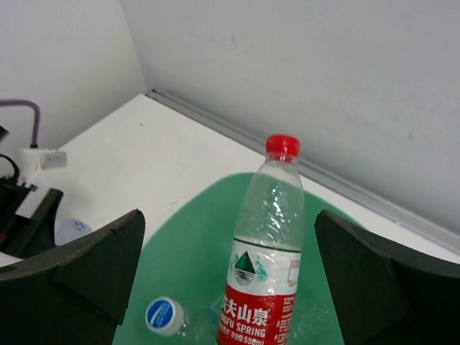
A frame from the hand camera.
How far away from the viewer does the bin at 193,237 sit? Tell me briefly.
0.300 metres.
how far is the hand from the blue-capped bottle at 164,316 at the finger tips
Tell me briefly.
approx 0.151 metres
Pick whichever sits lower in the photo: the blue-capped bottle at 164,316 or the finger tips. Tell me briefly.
In the photo, the blue-capped bottle at 164,316 appears lower than the finger tips.
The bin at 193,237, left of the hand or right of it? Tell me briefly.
Left, as far as I can tell.
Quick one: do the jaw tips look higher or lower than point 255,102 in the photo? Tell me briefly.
In the photo, the jaw tips appear lower than point 255,102.
